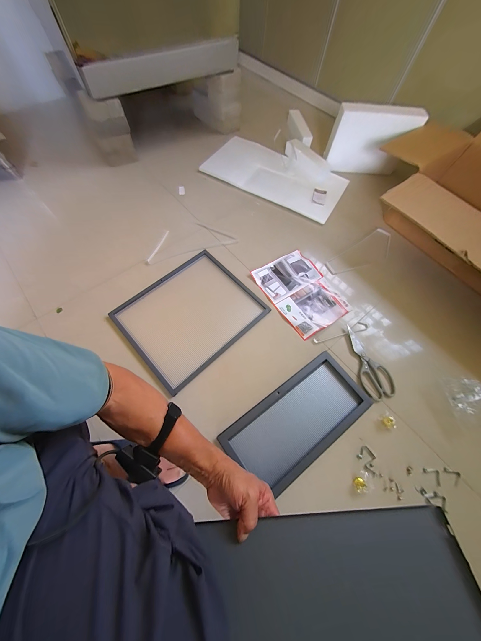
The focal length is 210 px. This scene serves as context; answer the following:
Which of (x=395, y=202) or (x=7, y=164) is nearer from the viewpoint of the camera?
(x=395, y=202)

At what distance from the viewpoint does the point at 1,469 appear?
17.2 centimetres

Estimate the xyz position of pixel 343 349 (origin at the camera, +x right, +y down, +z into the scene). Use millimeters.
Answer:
(291, 85, 615)

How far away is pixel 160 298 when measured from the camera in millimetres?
667

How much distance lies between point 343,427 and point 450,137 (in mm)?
1002

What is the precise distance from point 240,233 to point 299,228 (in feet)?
0.72

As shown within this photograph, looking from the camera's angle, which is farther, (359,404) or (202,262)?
(202,262)

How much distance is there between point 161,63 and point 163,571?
123.0 cm

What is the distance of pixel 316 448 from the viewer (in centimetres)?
50.0

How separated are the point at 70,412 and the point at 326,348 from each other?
58.0cm

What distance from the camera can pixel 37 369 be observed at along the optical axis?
0.651 feet

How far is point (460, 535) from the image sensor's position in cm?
52.4

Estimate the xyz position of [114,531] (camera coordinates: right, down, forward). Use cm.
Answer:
(-11.8, 19.8, 19.4)

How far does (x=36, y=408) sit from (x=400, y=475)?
694 millimetres

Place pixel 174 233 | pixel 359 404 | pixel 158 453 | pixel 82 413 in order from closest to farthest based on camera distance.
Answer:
1. pixel 82 413
2. pixel 158 453
3. pixel 359 404
4. pixel 174 233

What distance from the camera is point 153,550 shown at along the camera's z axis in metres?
0.18

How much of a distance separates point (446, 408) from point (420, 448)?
13.6 centimetres

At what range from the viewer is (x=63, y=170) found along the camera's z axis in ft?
3.02

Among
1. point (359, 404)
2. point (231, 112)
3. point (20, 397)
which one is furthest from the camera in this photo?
point (231, 112)

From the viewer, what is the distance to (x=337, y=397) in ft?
1.82

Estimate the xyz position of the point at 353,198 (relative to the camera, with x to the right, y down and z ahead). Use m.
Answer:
(0.469, -0.505, 0.911)

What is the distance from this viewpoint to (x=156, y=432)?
0.32 metres

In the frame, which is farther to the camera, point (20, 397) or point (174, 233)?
point (174, 233)
